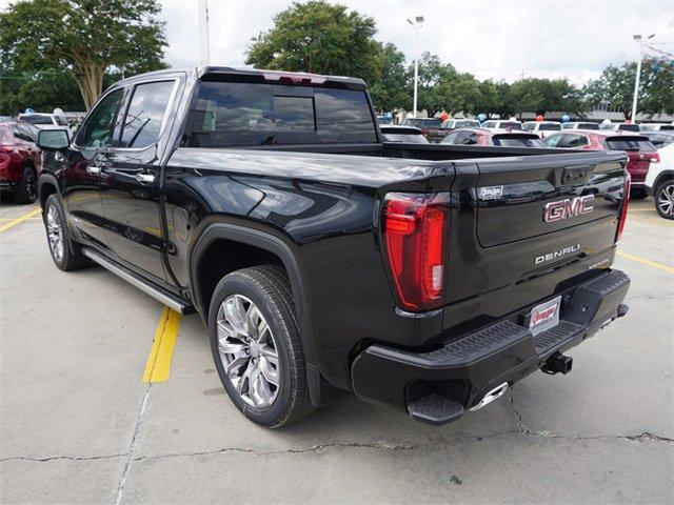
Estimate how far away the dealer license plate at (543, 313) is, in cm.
273.0
